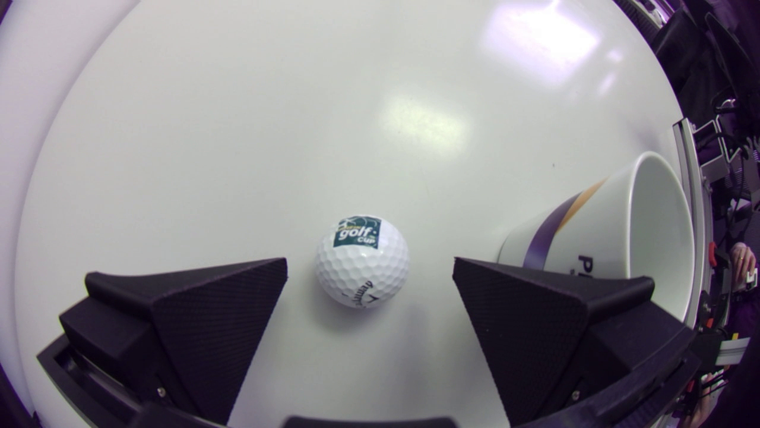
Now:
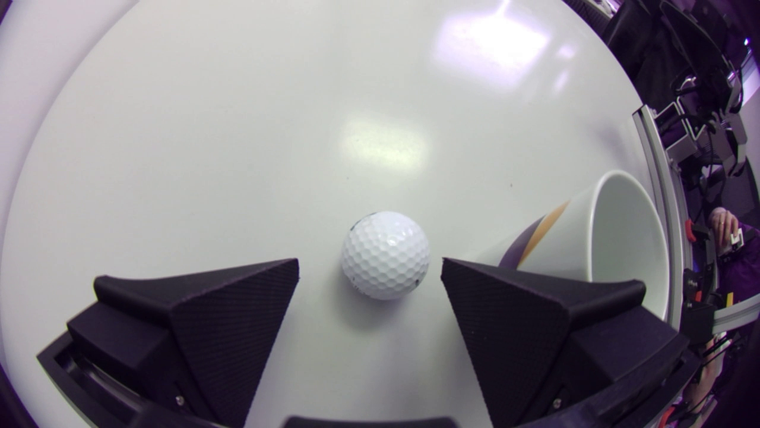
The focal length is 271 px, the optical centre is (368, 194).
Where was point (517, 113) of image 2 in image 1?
[563, 105]
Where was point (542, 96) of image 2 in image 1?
[588, 94]
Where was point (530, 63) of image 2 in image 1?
[579, 61]
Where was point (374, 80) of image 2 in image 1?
[429, 56]
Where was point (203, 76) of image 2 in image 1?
[261, 37]
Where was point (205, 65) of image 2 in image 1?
[263, 27]
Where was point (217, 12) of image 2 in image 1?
out of view
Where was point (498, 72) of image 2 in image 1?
[547, 64]
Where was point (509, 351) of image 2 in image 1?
on the gripper
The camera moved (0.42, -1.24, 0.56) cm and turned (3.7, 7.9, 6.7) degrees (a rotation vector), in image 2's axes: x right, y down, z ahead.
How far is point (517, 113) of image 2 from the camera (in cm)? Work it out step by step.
Same point in image 1: (563, 105)
Lens distortion: too large to triangulate
Depth by eye ≈ 21.2 cm
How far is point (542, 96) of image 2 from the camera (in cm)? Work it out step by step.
Same point in image 1: (588, 94)
Lens distortion: too large to triangulate
Depth by eye ≈ 23.0 cm
